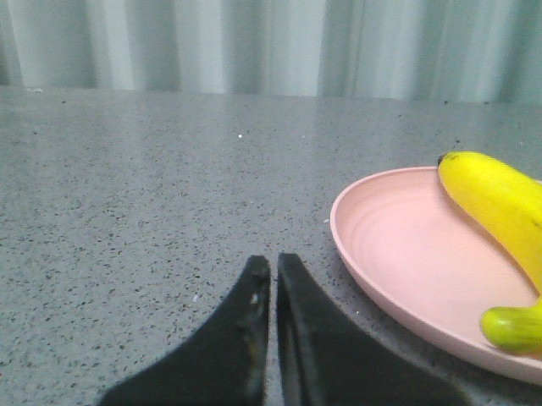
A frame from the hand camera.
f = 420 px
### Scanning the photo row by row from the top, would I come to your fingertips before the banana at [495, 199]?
No.

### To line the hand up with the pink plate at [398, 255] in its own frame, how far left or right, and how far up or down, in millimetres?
Go 83 millimetres right and 63 millimetres down.

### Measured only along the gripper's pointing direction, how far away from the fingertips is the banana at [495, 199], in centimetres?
14.2 centimetres or so.

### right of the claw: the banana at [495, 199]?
yes

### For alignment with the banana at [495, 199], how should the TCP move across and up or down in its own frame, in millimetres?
Move 141 millimetres right and 27 millimetres down.

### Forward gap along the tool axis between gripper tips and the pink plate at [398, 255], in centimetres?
13.6 centimetres forward.

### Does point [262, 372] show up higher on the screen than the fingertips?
No.

